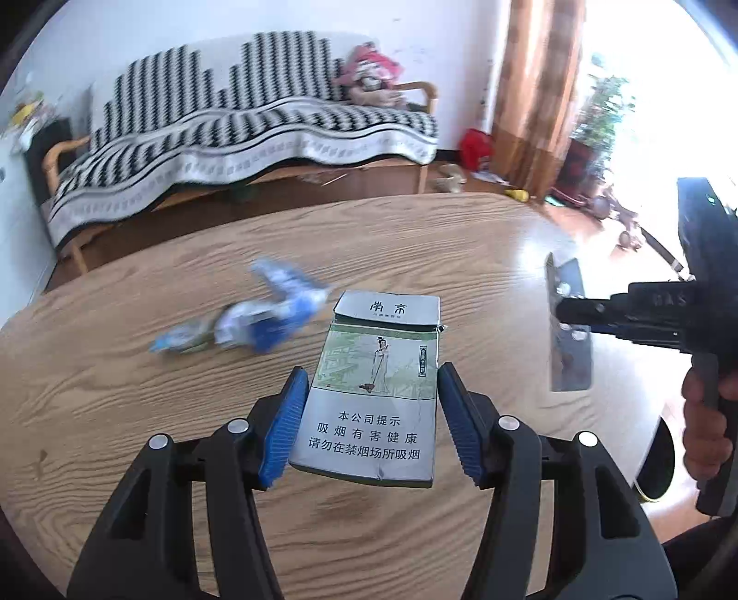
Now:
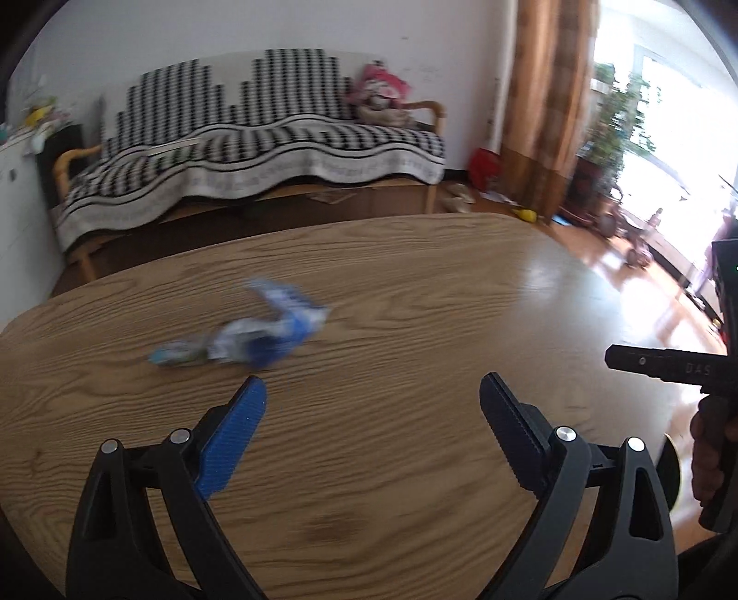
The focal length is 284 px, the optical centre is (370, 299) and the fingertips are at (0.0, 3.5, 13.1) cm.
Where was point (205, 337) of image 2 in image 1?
[208, 321]
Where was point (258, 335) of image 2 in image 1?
[263, 317]
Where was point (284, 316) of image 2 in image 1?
[288, 297]
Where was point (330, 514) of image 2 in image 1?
[343, 493]
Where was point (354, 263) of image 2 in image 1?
[352, 243]
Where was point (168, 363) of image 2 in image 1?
[171, 350]
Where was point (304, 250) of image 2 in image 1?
[301, 231]
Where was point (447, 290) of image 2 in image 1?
[444, 268]
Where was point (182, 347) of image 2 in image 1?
[185, 333]
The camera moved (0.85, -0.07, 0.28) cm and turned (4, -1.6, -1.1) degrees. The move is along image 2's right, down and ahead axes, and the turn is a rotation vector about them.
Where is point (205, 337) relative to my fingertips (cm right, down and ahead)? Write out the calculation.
Match in image 1: (208, 321)
Lens distortion: too large to triangulate
Depth by eye ≈ 24.1 cm
Right of the camera ≈ -16.0 cm
Down from the camera ≈ 3.6 cm
From the fingertips = (right, down, depth) - fingertips = (-16.0, 3.6, 24.1) - (0.0, 3.5, 13.1) = (-16.0, 0.1, 11.0) cm
Between the fingers? no
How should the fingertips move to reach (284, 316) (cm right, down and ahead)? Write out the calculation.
Match in image 1: (288, 297)
Lens distortion: too large to triangulate
Depth by eye ≈ 19.9 cm
Right of the camera ≈ -6.2 cm
Down from the camera ≈ 1.2 cm
From the fingertips = (right, down, depth) - fingertips = (-6.2, 1.2, 19.9) - (0.0, 3.5, 13.1) = (-6.2, -2.3, 6.8) cm
Between the fingers? no
